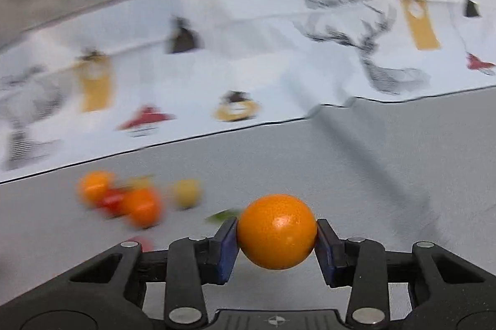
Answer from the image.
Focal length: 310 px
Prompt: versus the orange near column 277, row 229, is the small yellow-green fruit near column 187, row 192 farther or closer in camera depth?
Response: farther

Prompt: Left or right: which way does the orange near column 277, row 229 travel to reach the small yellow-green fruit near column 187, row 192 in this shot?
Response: left

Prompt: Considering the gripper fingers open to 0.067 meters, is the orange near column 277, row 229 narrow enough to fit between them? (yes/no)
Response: yes

